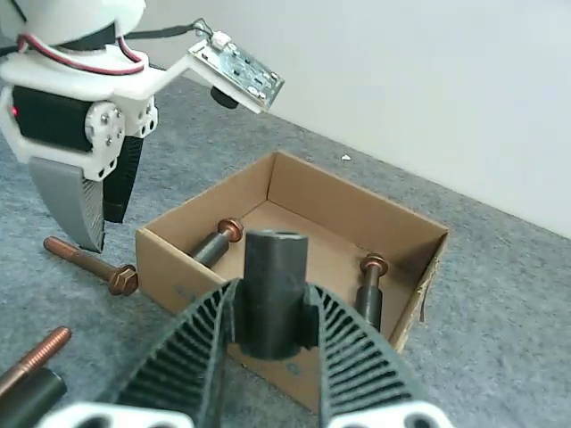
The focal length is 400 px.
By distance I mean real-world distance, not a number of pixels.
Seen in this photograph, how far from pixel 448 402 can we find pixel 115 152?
0.765 ft

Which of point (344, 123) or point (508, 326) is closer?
point (508, 326)

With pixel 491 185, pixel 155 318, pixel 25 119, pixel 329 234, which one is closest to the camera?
pixel 25 119

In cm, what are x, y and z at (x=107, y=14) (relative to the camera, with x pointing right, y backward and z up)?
(-7.8, -16.7, 8.3)

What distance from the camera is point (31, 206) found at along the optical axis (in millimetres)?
305

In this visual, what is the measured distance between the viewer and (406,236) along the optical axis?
312 millimetres

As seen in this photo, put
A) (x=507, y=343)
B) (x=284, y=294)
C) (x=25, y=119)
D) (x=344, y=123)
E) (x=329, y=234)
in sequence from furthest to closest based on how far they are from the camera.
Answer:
(x=344, y=123), (x=329, y=234), (x=507, y=343), (x=25, y=119), (x=284, y=294)

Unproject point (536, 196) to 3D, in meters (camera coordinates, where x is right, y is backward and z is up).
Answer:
(0.251, -0.421, 0.019)

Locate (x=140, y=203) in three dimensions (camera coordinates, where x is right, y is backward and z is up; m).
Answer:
(-0.129, -0.334, 0.009)

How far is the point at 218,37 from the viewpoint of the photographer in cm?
17.5

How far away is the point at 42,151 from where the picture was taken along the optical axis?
183mm

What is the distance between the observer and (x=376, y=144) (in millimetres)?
478

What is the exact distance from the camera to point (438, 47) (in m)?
0.402

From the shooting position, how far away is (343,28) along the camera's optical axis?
1.433 feet

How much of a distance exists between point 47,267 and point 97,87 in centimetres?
15.1

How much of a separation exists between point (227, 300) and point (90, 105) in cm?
11.3

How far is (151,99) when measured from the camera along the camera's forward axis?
0.213 meters

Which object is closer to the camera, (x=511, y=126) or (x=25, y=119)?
(x=25, y=119)

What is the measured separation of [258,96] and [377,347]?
0.378 ft

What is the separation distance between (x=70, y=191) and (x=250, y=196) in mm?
161

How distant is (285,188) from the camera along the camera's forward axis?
351 millimetres

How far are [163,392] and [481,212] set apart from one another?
41.7 centimetres

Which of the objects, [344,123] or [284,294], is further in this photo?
[344,123]
